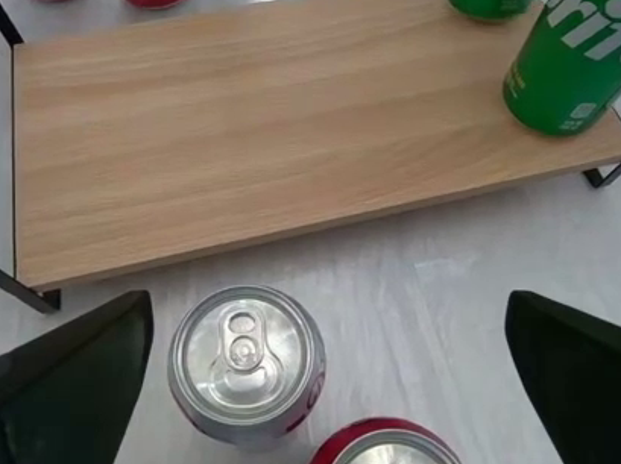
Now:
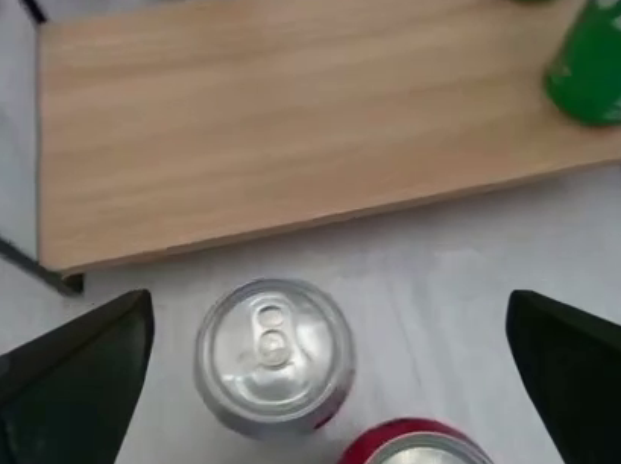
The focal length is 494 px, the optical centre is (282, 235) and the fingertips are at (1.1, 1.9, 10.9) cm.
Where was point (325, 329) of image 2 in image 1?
[295, 334]
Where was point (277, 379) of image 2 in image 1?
[249, 383]
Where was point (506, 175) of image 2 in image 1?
[471, 183]
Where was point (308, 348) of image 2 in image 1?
[279, 352]
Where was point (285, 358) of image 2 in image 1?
[256, 362]
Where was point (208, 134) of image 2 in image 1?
[185, 149]
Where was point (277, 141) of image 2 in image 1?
[251, 155]
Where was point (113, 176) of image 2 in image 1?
[89, 192]
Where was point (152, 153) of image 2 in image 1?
[129, 169]
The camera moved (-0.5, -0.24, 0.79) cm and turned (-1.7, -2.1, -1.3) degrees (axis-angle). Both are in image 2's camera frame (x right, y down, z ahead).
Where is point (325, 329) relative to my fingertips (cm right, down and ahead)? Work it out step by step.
In image 1: (295, 334)
Lens distortion: small
Corrected for the turn = (295, 334) rotated by (1.7, 2.1, 1.3) degrees = (311, 319)
Shift in x = 311 - 325 = -14 px
Pixels from centre = 311 - 282 = 29 px
Depth = (focal length * move right - pixels from centre * move ahead) / shift = (494 * (-0.5) - 29 * 0.79) / (-14) = (-247 - 22.91) / (-14) = -269.91 / (-14) = 19.3 cm
Right of the camera = (x - centre x) * depth / focal length = (325 - 282) * 19.3 / 494 = 1.7 cm
Down from the camera = (y - centre y) * depth / focal length = (329 - 235) * 19.3 / 494 = 3.7 cm
Offset = (right, down, depth) - fingertips = (1.7, 3.7, 19.3) - (1.1, 1.9, 10.9) = (0.6, 1.8, 8.4) cm
Between the fingers? no
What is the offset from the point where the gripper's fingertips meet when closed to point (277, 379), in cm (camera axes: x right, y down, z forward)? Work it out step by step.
In image 1: (249, 383)
Lens distortion: small
Corrected for the turn = (249, 383) rotated by (1.7, 2.1, 1.3) degrees = (264, 366)
Shift in x = 264 - 277 = -13 px
Pixels from centre = 264 - 282 = -18 px
Depth = (focal length * move right - pixels from centre * move ahead) / shift = (494 * (-0.5) - (-18) * 0.79) / (-13) = (-247 - (-14.22)) / (-13) = -232.78 / (-13) = 17.9 cm
Right of the camera = (x - centre x) * depth / focal length = (277 - 282) * 17.9 / 494 = -0.2 cm
Down from the camera = (y - centre y) * depth / focal length = (379 - 235) * 17.9 / 494 = 5.2 cm
Offset = (right, down, depth) - fingertips = (-0.2, 5.2, 17.9) - (1.1, 1.9, 10.9) = (-1.3, 3.3, 7.0) cm
Between the fingers? no
